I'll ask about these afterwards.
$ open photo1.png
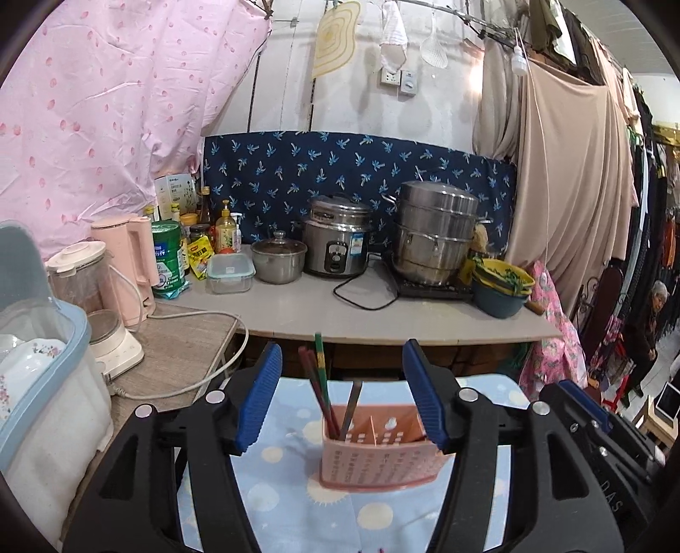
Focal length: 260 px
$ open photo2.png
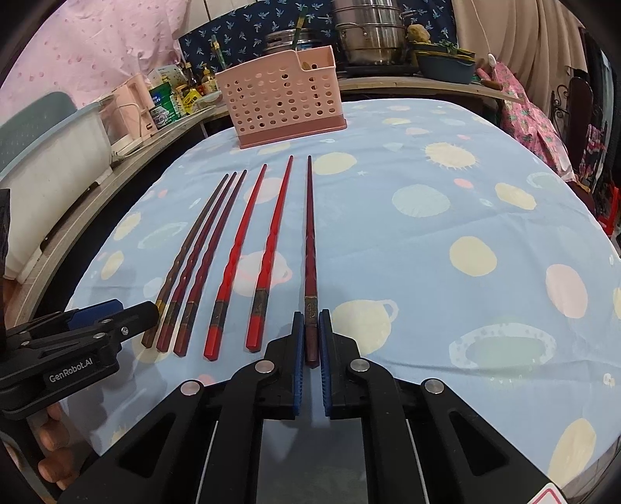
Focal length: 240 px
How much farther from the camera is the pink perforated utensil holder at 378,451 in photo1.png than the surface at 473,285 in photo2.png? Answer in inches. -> 4.8 in
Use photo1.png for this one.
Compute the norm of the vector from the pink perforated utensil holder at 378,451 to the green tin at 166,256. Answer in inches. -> 26.8 in
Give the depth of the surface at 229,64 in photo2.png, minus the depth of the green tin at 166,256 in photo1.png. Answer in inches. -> 12.9 in
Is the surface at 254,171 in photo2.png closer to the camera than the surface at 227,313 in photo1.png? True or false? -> true
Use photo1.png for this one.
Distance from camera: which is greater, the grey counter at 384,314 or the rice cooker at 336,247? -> the rice cooker
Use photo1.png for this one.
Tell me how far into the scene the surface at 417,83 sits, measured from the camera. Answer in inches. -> 38.0 in
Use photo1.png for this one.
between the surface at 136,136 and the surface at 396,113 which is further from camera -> the surface at 396,113
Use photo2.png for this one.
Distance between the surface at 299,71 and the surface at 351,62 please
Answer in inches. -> 26.1 in
